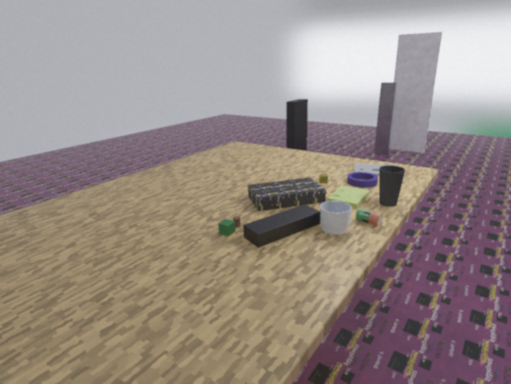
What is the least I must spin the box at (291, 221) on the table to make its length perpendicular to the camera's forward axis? roughly 35°
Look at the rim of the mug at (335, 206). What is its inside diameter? roughly 75 mm
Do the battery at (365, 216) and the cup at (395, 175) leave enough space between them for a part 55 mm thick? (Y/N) Y
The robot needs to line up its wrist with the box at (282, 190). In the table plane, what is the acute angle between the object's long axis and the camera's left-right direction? roughly 15°
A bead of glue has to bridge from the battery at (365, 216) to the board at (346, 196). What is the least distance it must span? roughly 57 mm
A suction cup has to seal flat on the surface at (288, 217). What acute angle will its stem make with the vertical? roughly 0°
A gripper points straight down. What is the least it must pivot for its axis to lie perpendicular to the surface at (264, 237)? roughly 89°
